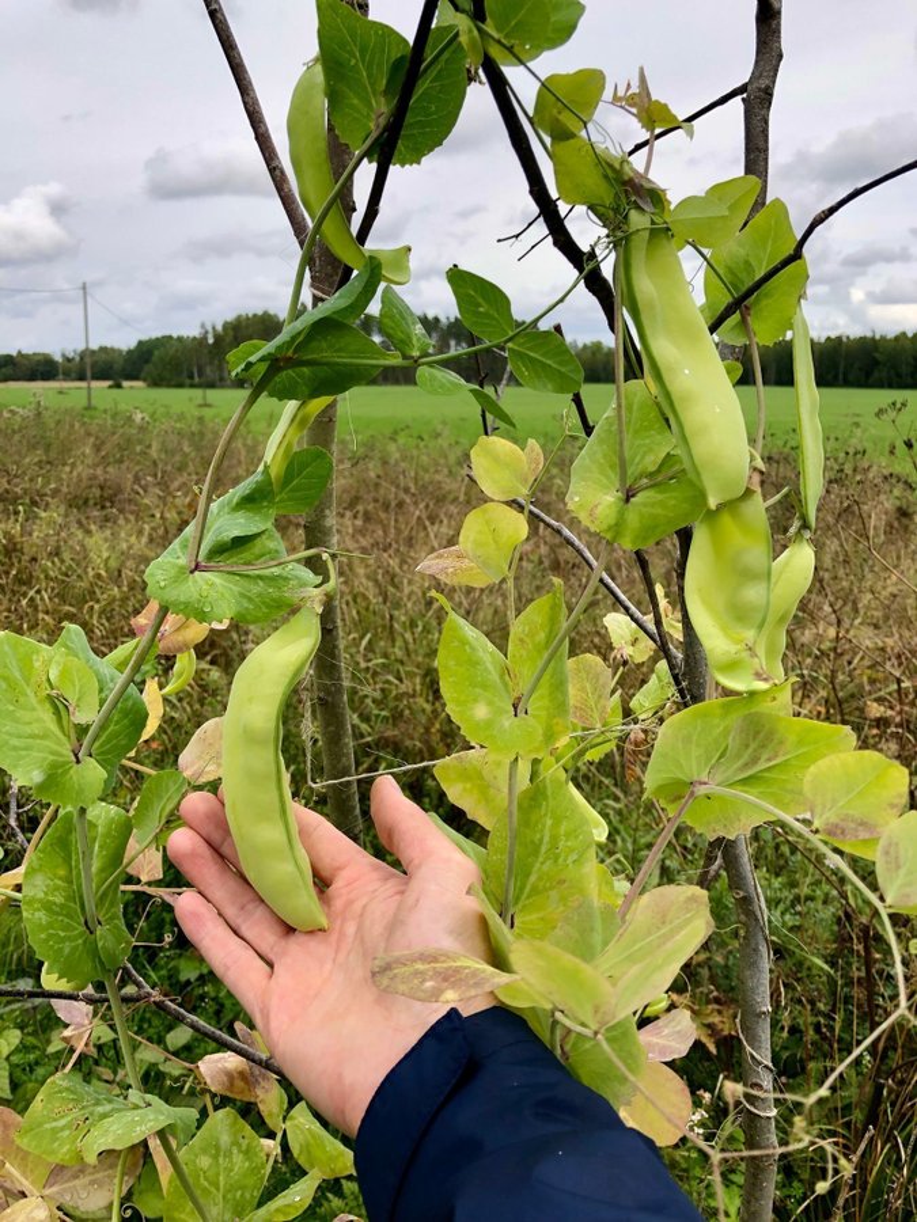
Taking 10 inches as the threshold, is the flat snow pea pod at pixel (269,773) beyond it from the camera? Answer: yes
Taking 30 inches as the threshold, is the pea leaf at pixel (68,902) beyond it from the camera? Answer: no
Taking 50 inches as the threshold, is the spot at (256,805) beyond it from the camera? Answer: no
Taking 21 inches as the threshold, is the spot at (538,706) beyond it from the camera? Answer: no
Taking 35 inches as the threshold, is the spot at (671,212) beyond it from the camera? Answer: no
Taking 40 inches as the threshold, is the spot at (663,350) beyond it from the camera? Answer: no
